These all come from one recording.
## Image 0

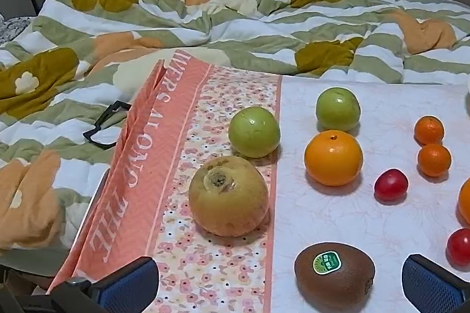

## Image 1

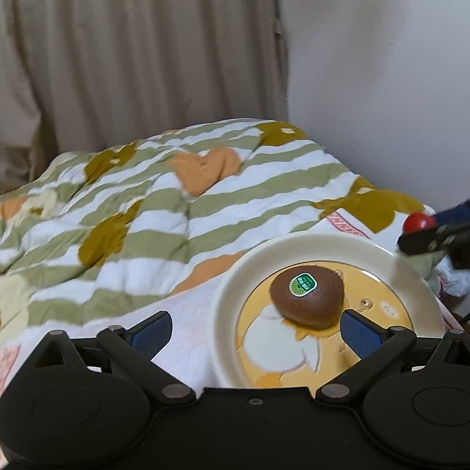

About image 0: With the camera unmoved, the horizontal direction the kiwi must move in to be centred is left.
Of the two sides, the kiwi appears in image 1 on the right.
